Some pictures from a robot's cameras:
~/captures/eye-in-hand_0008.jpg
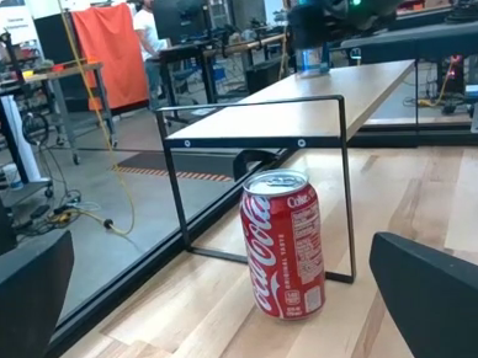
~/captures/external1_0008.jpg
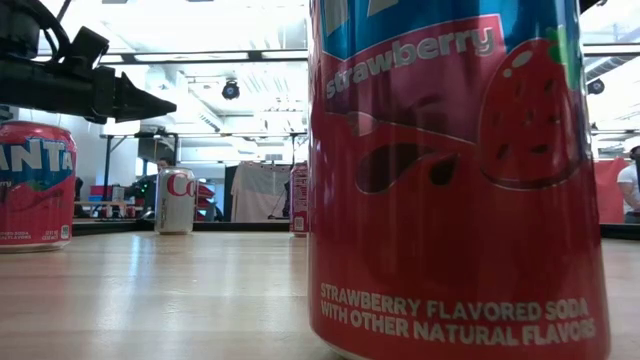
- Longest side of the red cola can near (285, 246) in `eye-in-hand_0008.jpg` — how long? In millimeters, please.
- 129mm
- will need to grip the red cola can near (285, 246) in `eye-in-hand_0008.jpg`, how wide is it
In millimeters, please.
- 60mm
